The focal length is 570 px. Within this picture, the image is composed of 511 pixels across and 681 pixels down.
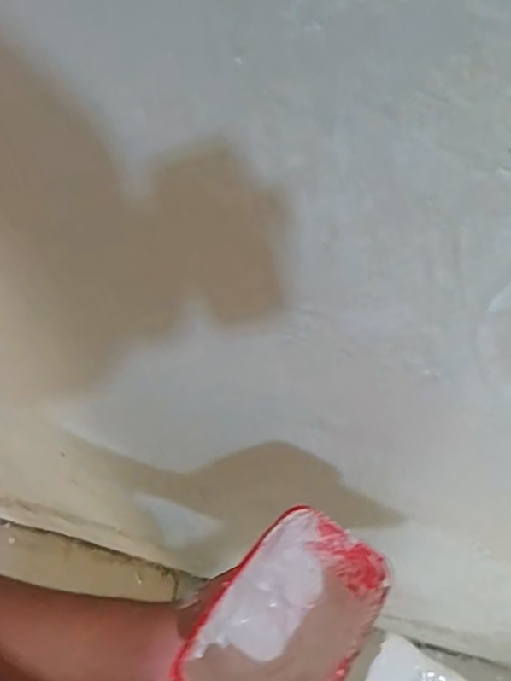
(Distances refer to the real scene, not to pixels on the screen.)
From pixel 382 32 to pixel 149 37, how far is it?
0.752 feet

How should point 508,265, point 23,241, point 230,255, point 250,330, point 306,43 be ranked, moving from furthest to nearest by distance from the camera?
point 23,241 → point 250,330 → point 230,255 → point 508,265 → point 306,43

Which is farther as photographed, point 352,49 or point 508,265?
point 508,265

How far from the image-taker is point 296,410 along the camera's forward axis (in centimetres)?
57.4

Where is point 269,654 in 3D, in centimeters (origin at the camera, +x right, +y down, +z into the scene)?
(1.1, 25.0, 42.6)

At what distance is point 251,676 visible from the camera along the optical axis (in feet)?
1.366

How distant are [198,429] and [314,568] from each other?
25.0cm

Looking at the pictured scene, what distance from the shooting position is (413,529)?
0.709 metres

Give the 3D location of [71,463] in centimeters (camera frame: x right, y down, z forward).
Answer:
(-28.4, 19.8, 91.5)

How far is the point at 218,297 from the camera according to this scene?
491 millimetres

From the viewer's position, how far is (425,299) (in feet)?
1.260

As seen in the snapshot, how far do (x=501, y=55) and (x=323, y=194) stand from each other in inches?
4.66

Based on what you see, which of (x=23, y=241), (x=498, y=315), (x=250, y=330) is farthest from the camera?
(x=23, y=241)

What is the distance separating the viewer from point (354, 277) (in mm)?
392

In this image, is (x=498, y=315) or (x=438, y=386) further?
(x=438, y=386)

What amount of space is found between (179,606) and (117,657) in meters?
0.056

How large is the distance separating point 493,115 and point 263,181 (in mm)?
135

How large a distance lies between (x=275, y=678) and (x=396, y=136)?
15.14 inches

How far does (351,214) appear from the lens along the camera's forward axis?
1.142ft

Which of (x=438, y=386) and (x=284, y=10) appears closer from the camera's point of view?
(x=284, y=10)

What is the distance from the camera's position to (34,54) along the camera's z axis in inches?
17.12

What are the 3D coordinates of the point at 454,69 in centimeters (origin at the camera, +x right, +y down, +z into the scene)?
(8.9, -11.8, 26.6)

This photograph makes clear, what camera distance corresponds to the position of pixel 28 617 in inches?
15.54
